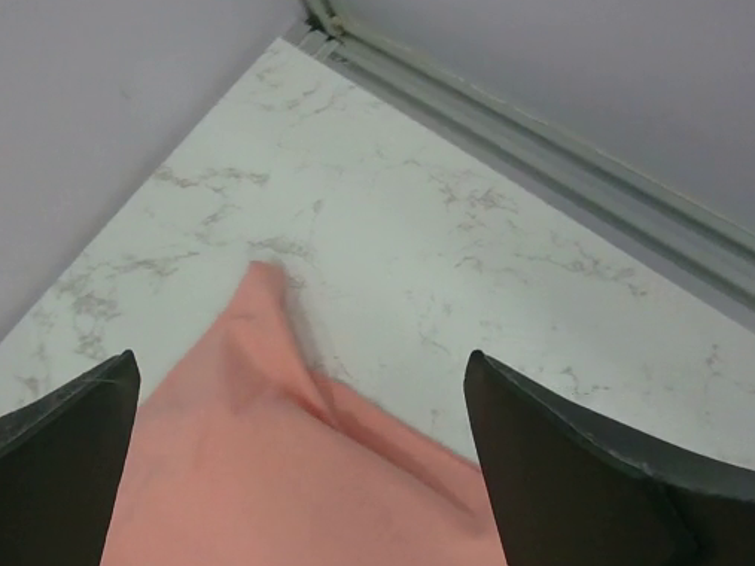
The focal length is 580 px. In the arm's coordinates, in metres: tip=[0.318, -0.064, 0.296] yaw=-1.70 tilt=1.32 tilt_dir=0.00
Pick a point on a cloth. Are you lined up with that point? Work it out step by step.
Cloth: pixel (285, 517)
Going straight down, the gripper lands at: (497, 478)
Offset right in the picture ≈ -0.156 m
Offset up in the picture ≈ -0.019 m
Picture right, in the arm's axes = (cos(yaw), sin(yaw)) = (cos(-1.70), sin(-1.70)) = (-0.129, -0.992)
Picture up, in the arm's axes = (-sin(yaw), cos(yaw)) = (0.992, -0.129)
Move = offset right × picture right + offset up × picture up = -0.156 × (-0.129, -0.992) + (-0.019) × (0.992, -0.129) = (0.001, 0.157) m
New position = tip + move = (0.318, -0.064) + (0.001, 0.157) = (0.319, 0.093) m
Length of the move = √(0.001² + 0.157²) = 0.157 m
Lined up (within 0.02 m)? 0.157 ≥ 0.02, so no
